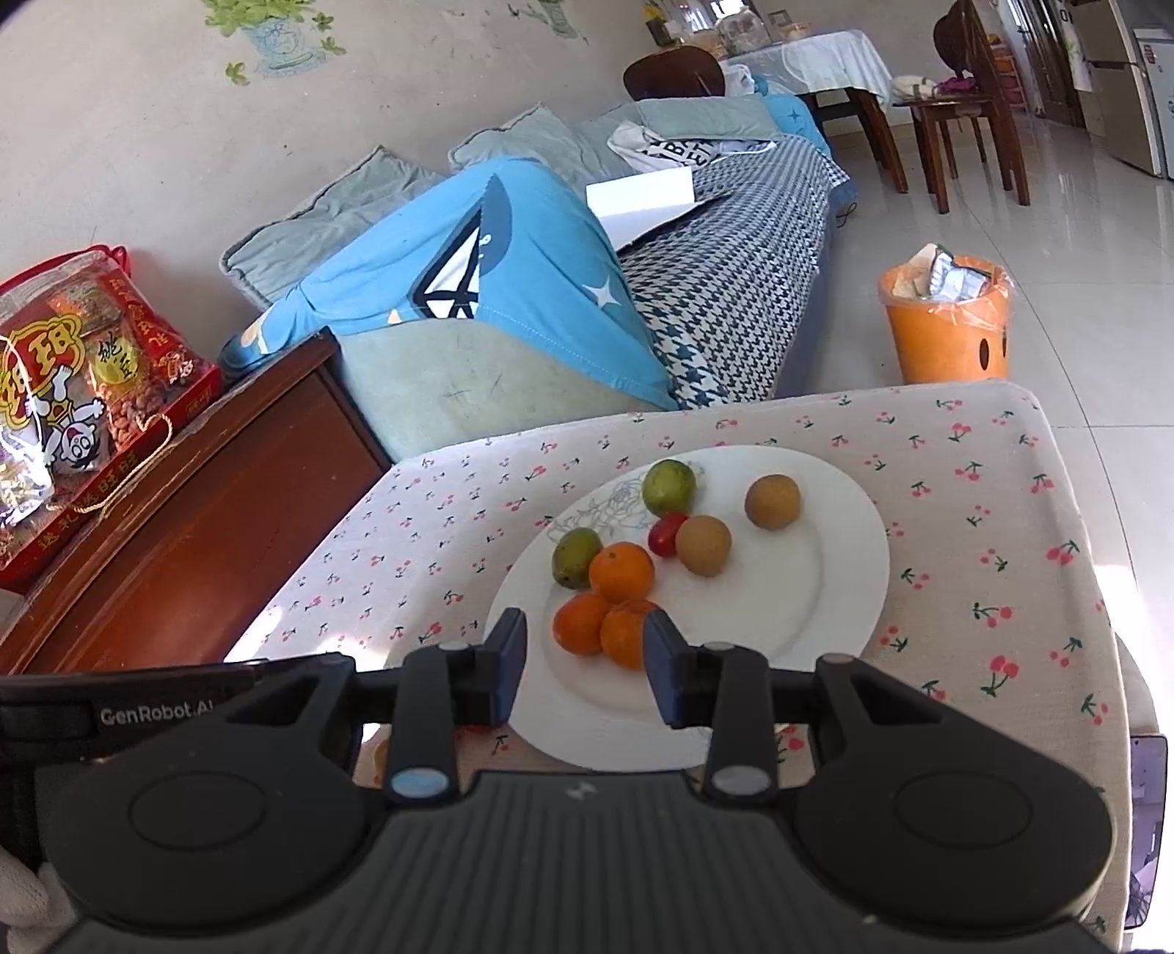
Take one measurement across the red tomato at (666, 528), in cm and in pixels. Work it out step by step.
True size: about 2.3 cm
Opposite edges: (658, 555), (672, 514)
Apparent size = sqrt((672 - 658)^2 + (555 - 514)^2) = 43 px
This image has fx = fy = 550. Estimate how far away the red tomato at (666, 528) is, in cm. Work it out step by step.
Depth = focal length * true size / apparent size = 550 * 2.3 / 43 = 29.4 cm
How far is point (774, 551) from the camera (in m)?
0.249
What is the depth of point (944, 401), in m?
0.275
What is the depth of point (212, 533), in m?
0.407
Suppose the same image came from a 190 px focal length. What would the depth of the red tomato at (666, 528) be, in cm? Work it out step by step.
Depth = focal length * true size / apparent size = 190 * 2.3 / 43 = 10.2 cm
